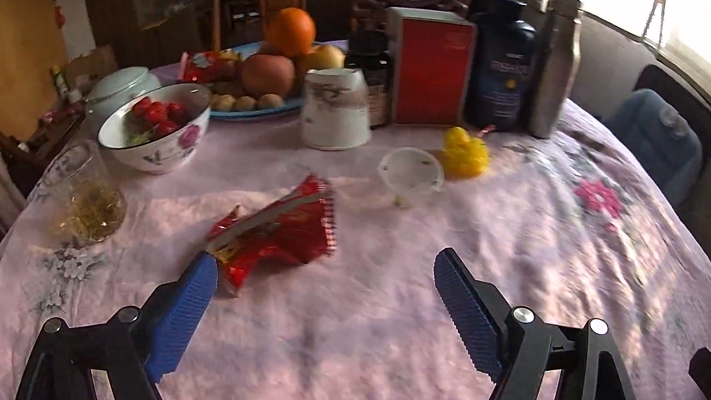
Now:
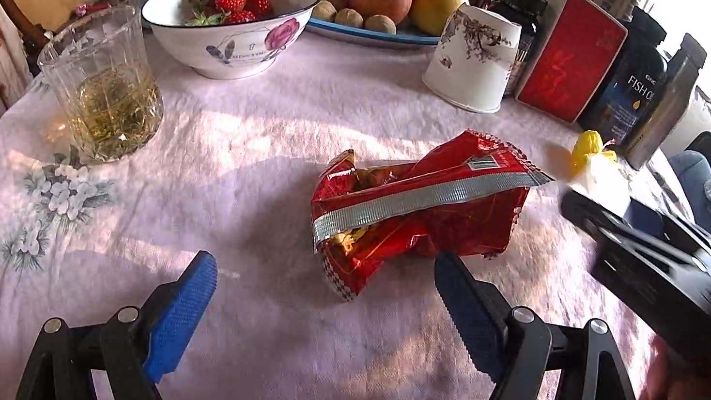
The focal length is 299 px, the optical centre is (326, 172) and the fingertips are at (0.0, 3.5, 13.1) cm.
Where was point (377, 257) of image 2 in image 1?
[242, 263]
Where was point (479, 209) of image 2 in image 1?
[307, 224]
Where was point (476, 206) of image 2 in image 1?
[305, 222]
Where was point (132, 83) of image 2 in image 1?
[103, 189]
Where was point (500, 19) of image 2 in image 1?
[334, 74]
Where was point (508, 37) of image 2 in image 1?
[347, 85]
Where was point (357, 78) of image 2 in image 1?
[250, 150]
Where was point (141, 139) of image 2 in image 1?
[116, 223]
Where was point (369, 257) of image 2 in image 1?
[239, 266]
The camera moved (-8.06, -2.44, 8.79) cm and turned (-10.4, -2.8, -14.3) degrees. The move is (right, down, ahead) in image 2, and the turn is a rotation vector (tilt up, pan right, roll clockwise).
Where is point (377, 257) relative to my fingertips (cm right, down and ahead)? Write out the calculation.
Same point in image 1: (242, 263)
Lens distortion: too large to triangulate
Estimated depth ≈ 12.3 cm
Right of the camera = (x - centre x) * depth / focal length = (377 - 326) * 12.3 / 299 = 2.1 cm
Down from the camera = (y - centre y) * depth / focal length = (257 - 172) * 12.3 / 299 = 3.5 cm
Offset = (right, down, depth) - fingertips = (2.1, 3.5, 12.3) - (0.0, 3.5, 13.1) = (2.1, 0.0, -0.8) cm
If I closed now, would that point be between the fingertips? maybe
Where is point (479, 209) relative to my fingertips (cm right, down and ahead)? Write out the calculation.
Same point in image 1: (307, 224)
Lens distortion: too large to triangulate
Estimated depth ≈ 12.1 cm
Right of the camera ≈ 6.9 cm
Down from the camera ≈ 1.7 cm
Offset = (right, down, depth) - fingertips = (6.9, 1.7, 12.1) - (0.0, 3.5, 13.1) = (6.9, -1.8, -1.0) cm
If I closed now, would that point be between the fingertips? no
